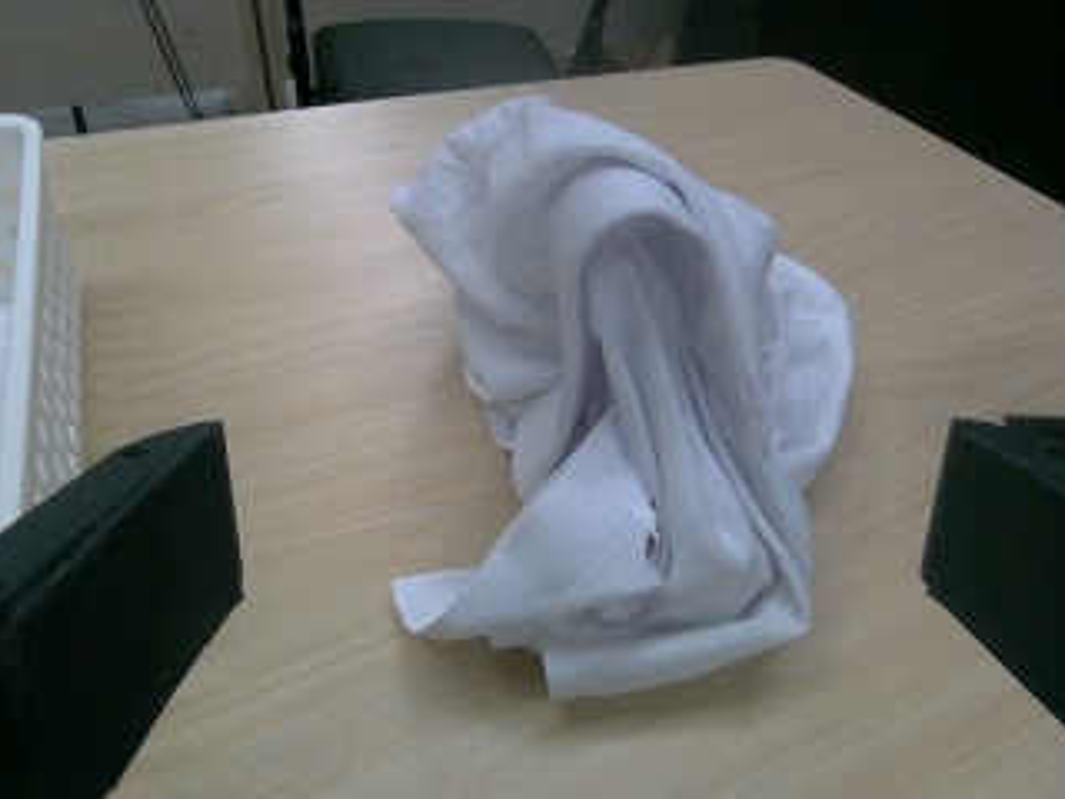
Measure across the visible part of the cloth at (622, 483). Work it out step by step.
Actual span ≈ 15.0 cm
Endpoints: (619, 130), (624, 689)
Span in the image = sqrt((624 - 619)^2 + (689 - 130)^2) = 559 px
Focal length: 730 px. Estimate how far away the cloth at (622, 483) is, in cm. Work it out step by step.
Distance from the camera = focal length * actual span / span in the image = 730 * 15.0 / 559 = 19.6 cm
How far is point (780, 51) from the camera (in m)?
1.362
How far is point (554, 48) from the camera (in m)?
1.537
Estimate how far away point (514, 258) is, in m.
0.226
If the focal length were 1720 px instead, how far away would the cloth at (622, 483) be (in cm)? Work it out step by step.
Distance from the camera = focal length * actual span / span in the image = 1720 * 15.0 / 559 = 46.2 cm
